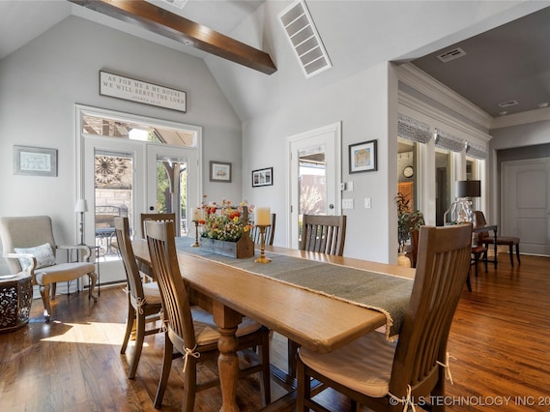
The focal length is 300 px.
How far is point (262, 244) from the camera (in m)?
1.716
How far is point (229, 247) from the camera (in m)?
1.901
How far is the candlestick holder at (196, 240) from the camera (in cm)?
244.9
